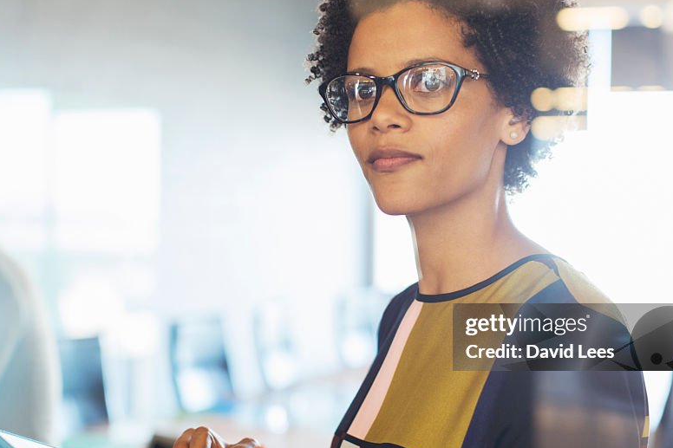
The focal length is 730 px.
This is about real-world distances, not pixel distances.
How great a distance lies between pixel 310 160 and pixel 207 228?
1.05 feet

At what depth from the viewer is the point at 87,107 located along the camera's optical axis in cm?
133

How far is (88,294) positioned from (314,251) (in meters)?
0.45

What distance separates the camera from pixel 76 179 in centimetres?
125

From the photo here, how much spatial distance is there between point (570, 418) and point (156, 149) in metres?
0.88

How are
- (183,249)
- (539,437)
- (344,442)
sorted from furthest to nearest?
(183,249) → (344,442) → (539,437)

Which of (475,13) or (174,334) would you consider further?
(174,334)

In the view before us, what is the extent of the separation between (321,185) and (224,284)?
1.43ft

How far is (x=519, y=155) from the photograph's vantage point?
0.89m

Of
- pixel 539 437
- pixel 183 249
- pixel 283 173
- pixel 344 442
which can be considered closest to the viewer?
pixel 539 437

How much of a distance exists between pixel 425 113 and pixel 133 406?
0.88 meters

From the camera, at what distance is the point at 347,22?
0.98 metres

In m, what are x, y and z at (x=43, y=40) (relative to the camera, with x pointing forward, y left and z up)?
(1.22, 0.48, 0.30)

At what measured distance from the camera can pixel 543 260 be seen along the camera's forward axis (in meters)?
0.88

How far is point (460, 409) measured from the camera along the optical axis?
0.85m

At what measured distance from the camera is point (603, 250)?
0.91 metres

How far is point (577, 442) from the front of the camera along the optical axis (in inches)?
31.2

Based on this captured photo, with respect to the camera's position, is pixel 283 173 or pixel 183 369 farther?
pixel 183 369

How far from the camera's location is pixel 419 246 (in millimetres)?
957

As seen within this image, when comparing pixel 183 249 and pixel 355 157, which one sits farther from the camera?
pixel 183 249

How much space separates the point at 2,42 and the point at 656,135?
0.98 m

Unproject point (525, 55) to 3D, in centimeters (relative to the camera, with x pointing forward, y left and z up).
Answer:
(88, -23, 20)

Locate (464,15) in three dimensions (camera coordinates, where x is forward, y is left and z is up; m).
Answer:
(0.88, -0.15, 0.25)
